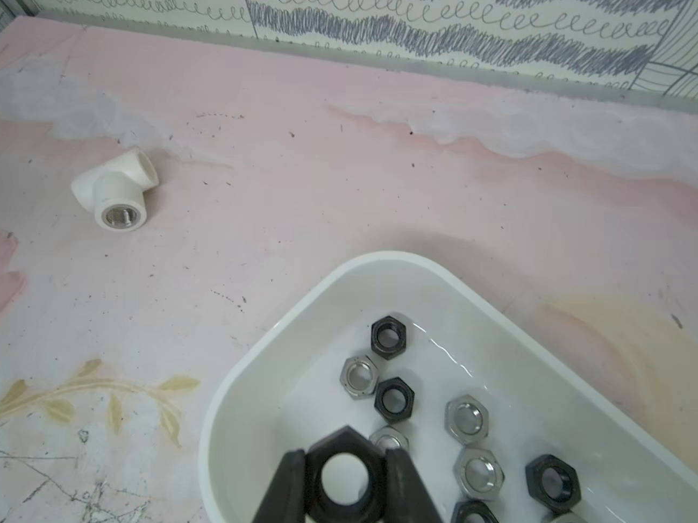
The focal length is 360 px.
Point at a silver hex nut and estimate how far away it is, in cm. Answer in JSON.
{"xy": [358, 376], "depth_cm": 24.5}
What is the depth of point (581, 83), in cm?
37.0
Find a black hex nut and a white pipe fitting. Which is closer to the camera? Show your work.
Black hex nut: at (569, 495), depth ≈ 19.8 cm
White pipe fitting: at (111, 188), depth ≈ 31.0 cm
Depths: 19.8 < 31.0
Closer to the camera: black hex nut
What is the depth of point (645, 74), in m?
0.349
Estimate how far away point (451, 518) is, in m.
0.205
